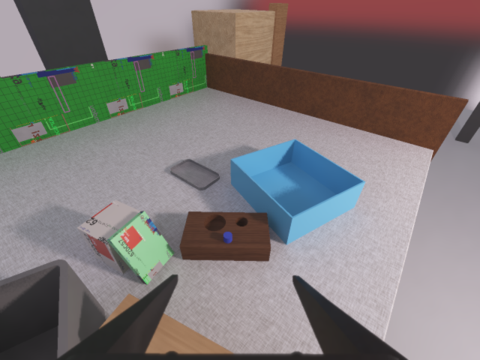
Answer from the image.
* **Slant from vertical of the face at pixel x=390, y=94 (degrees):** 0
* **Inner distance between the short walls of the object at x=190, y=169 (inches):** 5
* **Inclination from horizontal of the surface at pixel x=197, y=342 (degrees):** 0
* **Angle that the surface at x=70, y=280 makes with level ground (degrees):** 88
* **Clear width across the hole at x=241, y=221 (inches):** 1
